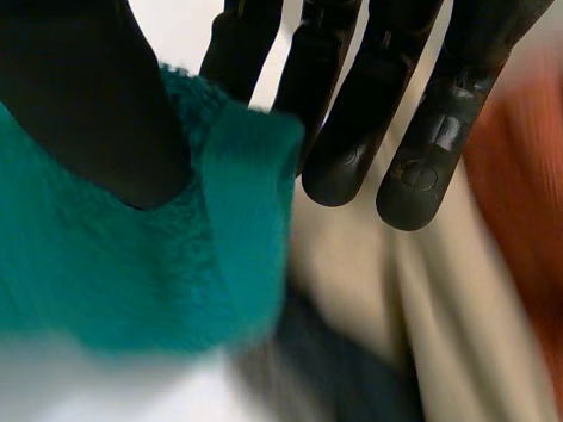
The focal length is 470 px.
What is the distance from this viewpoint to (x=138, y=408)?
0.638 ft

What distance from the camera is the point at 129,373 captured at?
197mm

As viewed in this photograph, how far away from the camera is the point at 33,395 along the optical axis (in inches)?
6.39

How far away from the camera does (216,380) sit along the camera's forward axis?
0.777 ft

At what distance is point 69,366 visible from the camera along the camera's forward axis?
0.581 feet

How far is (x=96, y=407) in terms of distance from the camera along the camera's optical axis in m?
0.180

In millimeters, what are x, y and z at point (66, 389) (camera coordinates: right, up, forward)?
(-81, -67, 173)

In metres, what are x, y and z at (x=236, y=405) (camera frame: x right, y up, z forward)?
(-0.023, -0.101, 0.241)

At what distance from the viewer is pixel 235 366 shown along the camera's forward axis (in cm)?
25.1

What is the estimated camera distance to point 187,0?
403mm

